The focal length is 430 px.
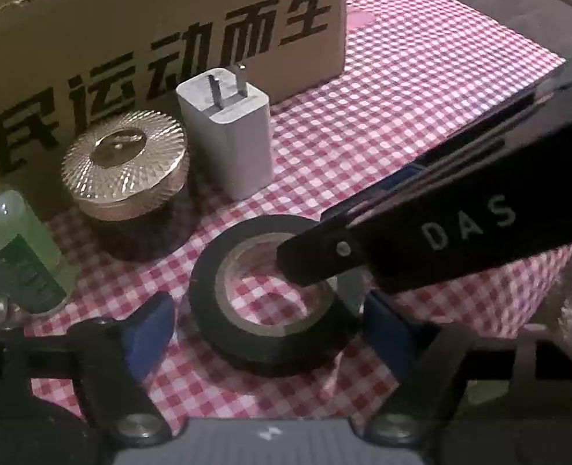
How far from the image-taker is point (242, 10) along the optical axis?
0.190m

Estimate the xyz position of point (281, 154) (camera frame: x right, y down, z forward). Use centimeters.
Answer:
(-0.2, -4.0, 22.3)

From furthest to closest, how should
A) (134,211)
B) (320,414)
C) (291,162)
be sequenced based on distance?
1. (291,162)
2. (134,211)
3. (320,414)

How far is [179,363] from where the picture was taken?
15.5 centimetres

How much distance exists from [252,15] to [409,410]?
192mm

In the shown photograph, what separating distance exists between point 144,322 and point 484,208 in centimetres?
9.3

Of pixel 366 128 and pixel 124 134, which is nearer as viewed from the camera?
pixel 124 134

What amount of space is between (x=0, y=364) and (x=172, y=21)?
0.514 feet

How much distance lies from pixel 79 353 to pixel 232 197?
0.416 feet

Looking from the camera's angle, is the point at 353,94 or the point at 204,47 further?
the point at 353,94

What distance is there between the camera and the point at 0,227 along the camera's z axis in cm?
13.2

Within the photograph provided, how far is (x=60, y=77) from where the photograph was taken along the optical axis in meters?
0.156

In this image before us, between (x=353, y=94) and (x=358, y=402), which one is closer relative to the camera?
(x=358, y=402)

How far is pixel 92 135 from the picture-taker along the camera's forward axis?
174mm

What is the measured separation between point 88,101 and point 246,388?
139 millimetres

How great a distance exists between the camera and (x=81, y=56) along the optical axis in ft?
0.512

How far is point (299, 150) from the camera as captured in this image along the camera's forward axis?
0.223 m

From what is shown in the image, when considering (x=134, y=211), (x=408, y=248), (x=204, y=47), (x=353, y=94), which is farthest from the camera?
(x=353, y=94)

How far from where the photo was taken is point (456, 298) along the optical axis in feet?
0.539

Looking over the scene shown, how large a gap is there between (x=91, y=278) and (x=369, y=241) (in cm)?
13.5

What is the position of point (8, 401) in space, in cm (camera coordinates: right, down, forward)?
(-4.6, 3.0, 5.8)

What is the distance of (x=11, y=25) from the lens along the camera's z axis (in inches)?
4.99

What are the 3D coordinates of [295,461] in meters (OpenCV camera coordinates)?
(0.002, 0.032, 0.055)
